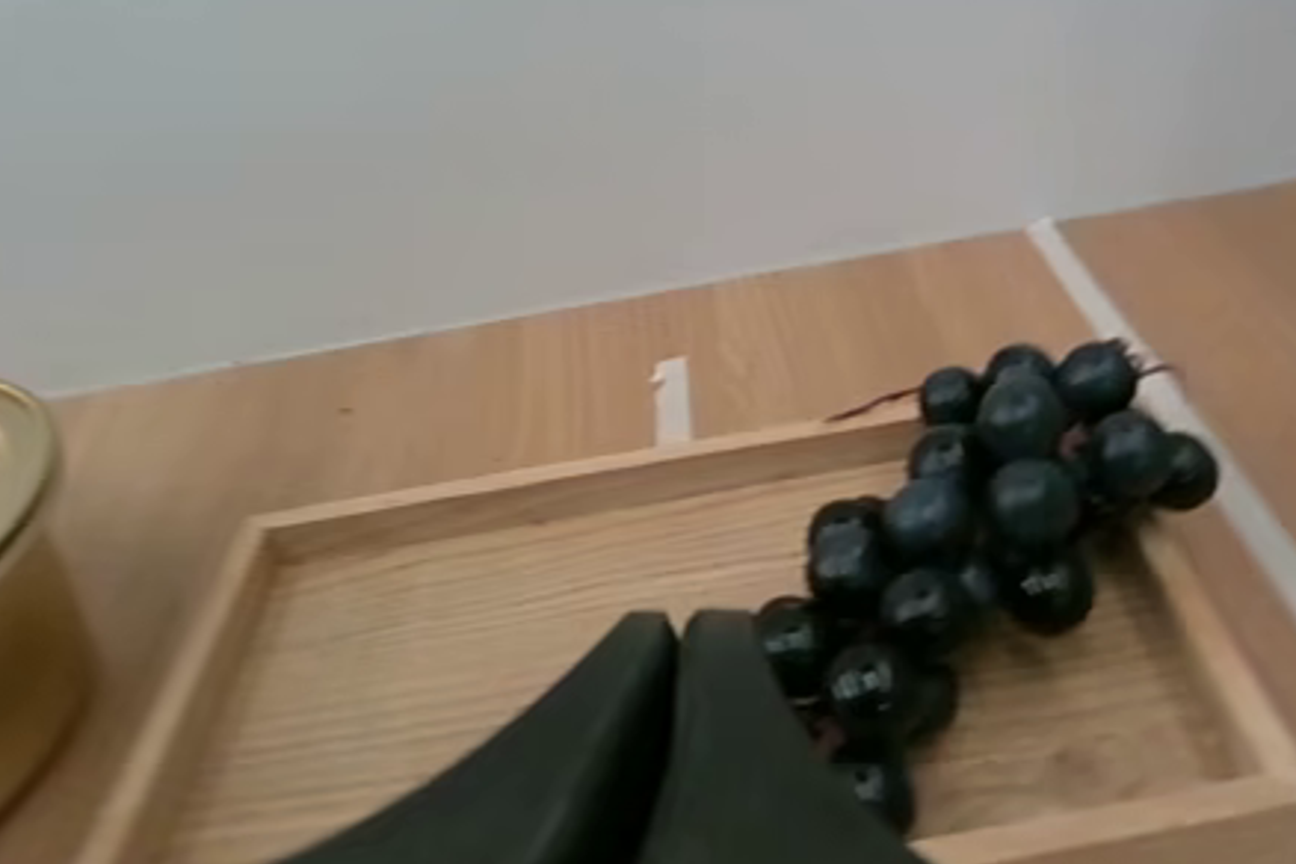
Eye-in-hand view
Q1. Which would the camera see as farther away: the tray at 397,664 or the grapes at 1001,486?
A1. the tray

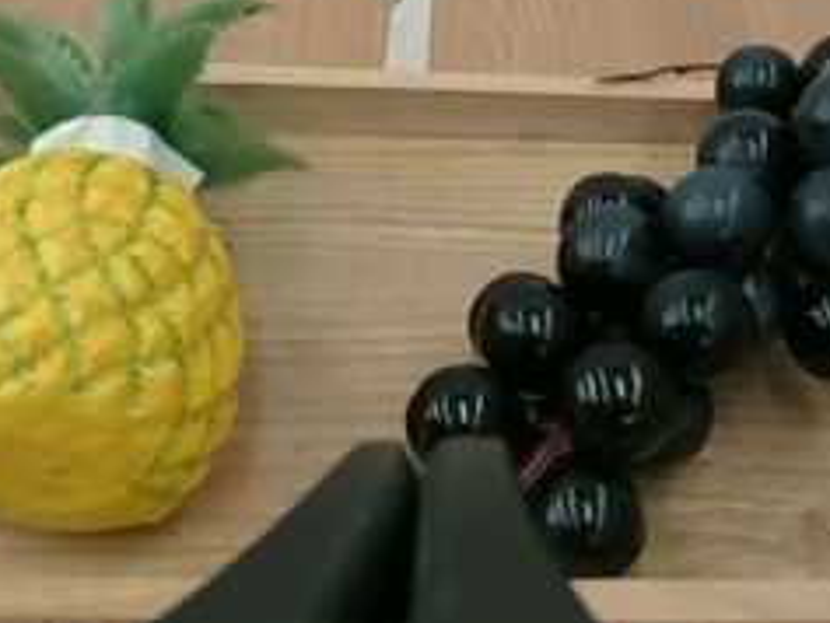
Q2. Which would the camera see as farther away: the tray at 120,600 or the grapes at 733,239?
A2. the grapes

